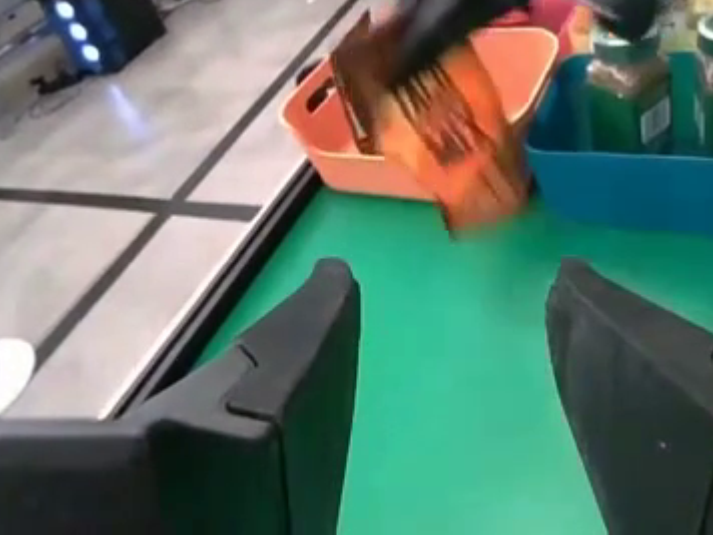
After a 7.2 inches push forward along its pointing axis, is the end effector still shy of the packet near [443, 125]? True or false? True.
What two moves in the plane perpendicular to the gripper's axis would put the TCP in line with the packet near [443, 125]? Right 0.7 inches, down 1.4 inches.
